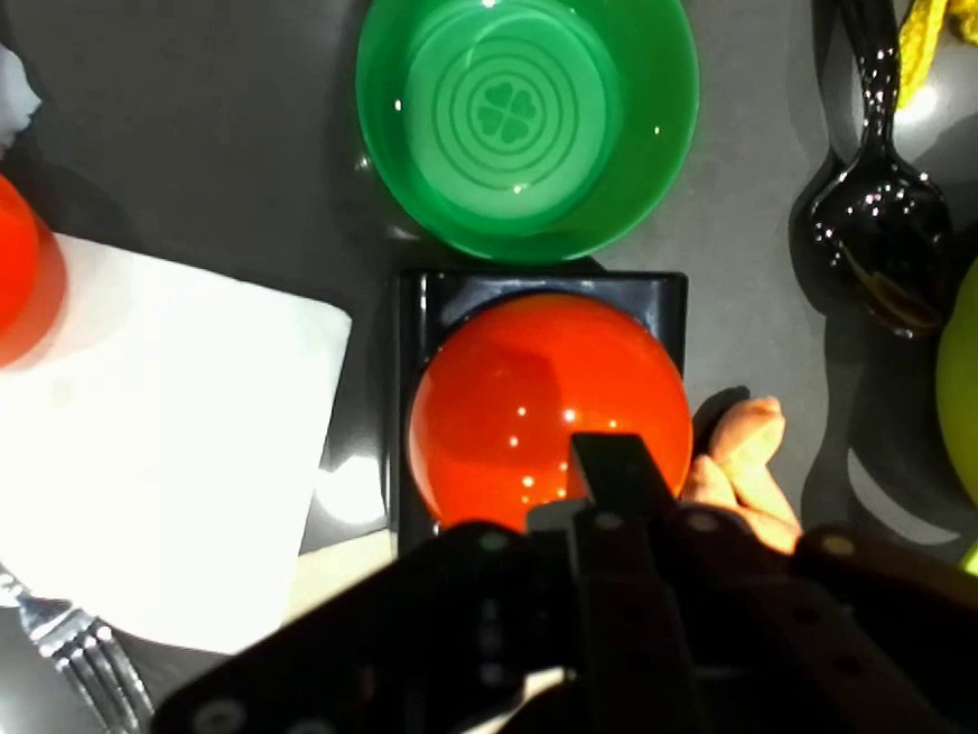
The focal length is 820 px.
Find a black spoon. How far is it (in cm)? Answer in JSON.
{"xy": [879, 220], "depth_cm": 33.2}
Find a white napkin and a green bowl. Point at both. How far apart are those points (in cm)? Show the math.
White napkin: at (118, 455), depth ≈ 32.8 cm
Green bowl: at (525, 96), depth ≈ 32.3 cm
Gap in the image plane ≈ 21.5 cm
Depth gap = 32.8 - 32.3 = 0.5 cm
Straight-line distance = √(gap in the image plane² + depth gap²) = √(21.5² + 0.5²) = 21.5 cm
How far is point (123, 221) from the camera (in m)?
0.32
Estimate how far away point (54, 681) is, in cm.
34.1
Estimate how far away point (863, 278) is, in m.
0.33
